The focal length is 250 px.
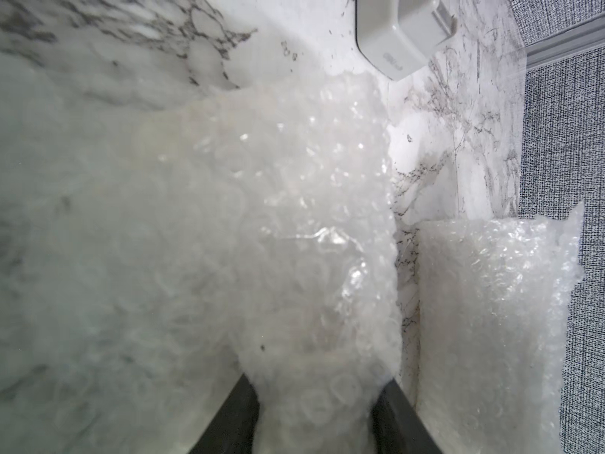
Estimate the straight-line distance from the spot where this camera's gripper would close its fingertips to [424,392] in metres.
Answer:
0.15

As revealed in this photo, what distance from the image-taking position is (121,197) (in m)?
0.08

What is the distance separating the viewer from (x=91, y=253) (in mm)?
72

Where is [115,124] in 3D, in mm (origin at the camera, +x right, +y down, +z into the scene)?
(-55, -28, 75)

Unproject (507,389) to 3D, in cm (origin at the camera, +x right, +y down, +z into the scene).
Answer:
(12.8, 9.5, 15.5)

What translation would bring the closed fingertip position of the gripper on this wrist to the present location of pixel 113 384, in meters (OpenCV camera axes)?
(-0.059, -0.007, -0.018)

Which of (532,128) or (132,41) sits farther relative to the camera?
(532,128)

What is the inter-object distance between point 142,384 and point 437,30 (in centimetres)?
20.8

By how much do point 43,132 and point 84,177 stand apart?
0.01m

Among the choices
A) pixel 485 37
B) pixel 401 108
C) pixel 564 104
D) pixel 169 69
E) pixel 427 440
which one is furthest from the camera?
pixel 564 104

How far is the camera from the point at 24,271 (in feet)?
0.21

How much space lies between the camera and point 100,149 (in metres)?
0.07

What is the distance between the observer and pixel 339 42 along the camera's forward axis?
13.7 cm

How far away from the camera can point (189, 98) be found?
3.44 inches

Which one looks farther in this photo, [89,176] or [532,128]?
[532,128]

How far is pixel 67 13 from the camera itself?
2.69 inches

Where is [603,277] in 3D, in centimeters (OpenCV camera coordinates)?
(57.5, 9.0, 47.3)

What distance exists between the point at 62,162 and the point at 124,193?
15 mm

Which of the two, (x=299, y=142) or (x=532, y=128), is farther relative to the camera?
(x=532, y=128)

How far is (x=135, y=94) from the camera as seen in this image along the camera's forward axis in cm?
7.8

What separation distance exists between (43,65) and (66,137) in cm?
1.7

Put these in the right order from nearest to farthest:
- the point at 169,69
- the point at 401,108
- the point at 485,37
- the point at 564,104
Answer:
1. the point at 169,69
2. the point at 401,108
3. the point at 485,37
4. the point at 564,104

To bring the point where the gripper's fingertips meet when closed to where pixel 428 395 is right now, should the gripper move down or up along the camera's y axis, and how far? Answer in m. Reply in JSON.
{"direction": "down", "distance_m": 0.068}

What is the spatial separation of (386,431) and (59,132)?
11.7 cm

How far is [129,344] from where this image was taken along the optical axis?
79mm

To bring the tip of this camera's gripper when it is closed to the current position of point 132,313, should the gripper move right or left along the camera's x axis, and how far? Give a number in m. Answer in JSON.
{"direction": "left", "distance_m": 0.055}

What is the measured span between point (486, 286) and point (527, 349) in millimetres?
40
